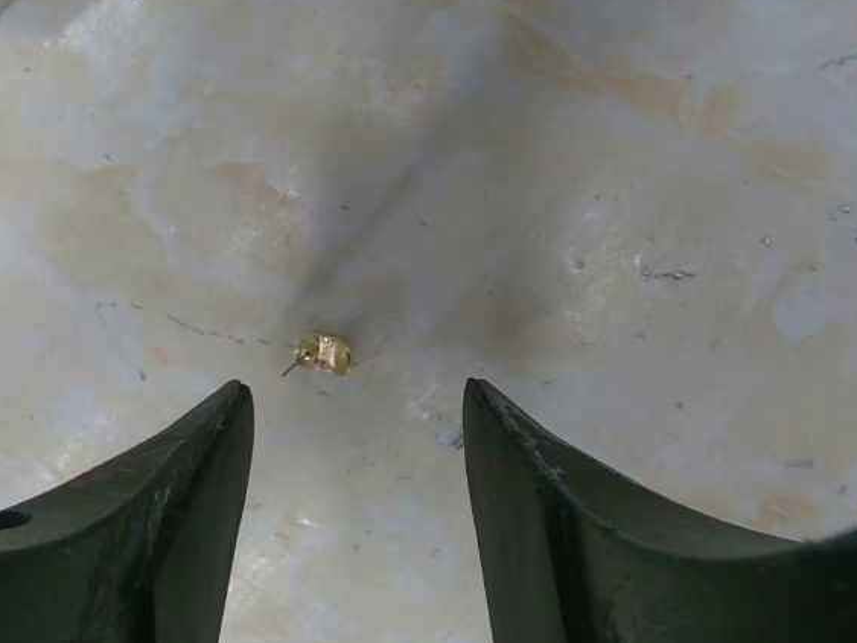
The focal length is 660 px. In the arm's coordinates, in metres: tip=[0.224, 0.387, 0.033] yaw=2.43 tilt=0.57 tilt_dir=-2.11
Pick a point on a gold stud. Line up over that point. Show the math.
Gold stud: pixel (321, 354)
Going straight down, the gripper lands at: (365, 364)
Offset right in the picture ≈ -0.011 m
Offset up in the picture ≈ 0.002 m
Picture right, in the arm's axes = (cos(yaw), sin(yaw)) = (cos(2.43), sin(2.43)) = (-0.757, 0.653)
Picture up, in the arm's axes = (-sin(yaw), cos(yaw)) = (-0.653, -0.757)
Move = offset right × picture right + offset up × picture up = -0.011 × (-0.757, 0.653) + 0.002 × (-0.653, -0.757) = (0.007, -0.009) m
Target = tip + move = (0.224, 0.387) + (0.007, -0.009) = (0.231, 0.378) m
Length of the move = √(0.007² + (-0.009)²) = 0.011 m
Lined up to begin with (within 0.02 m)? 0.011 < 0.02, so yes
